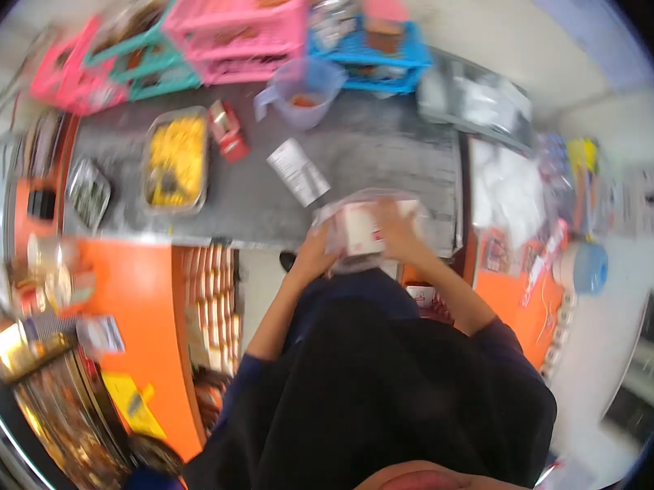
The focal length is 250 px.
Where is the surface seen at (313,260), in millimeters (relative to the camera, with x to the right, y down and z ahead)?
(-27, 29, 481)

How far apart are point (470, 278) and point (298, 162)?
25.86 inches

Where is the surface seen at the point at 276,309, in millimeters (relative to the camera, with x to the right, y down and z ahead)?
(-90, 114, 432)

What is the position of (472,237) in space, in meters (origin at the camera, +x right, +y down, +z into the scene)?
(0.477, -0.026, 0.723)

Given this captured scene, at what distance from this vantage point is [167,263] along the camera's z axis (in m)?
0.657

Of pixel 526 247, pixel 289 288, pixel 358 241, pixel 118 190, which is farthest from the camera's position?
pixel 526 247

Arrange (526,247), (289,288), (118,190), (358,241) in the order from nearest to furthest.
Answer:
(289,288)
(358,241)
(118,190)
(526,247)

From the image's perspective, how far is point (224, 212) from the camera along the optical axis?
0.674 meters

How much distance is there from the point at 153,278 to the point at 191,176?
1.156 ft

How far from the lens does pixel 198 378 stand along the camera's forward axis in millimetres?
1082

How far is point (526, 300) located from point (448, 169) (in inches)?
24.65

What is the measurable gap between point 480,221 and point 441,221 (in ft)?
0.473

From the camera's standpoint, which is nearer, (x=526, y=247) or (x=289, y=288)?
(x=289, y=288)

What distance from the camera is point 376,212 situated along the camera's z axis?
1.725ft

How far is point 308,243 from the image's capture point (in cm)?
50.7

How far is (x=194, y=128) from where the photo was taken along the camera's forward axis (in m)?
0.586

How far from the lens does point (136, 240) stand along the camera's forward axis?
644mm

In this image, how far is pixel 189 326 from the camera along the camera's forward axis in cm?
86.4

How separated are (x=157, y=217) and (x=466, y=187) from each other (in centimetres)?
96.3

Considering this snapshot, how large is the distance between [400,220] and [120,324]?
0.990 meters

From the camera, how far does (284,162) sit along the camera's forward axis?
25.48 inches

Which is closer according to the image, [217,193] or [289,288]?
[289,288]

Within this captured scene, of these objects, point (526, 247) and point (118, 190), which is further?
point (526, 247)
